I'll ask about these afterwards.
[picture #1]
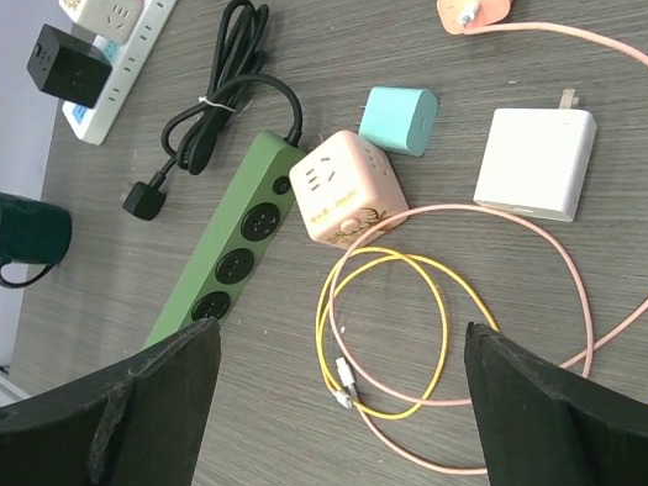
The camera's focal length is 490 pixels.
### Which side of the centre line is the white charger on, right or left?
Right.

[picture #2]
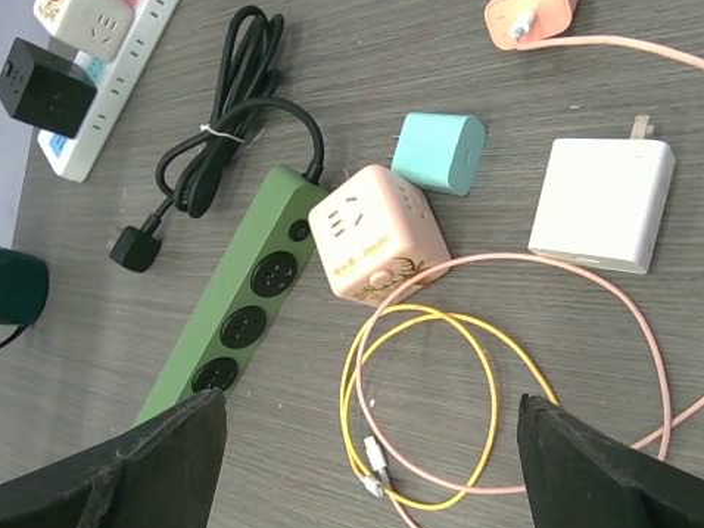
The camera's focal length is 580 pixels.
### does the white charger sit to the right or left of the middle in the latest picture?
Right.

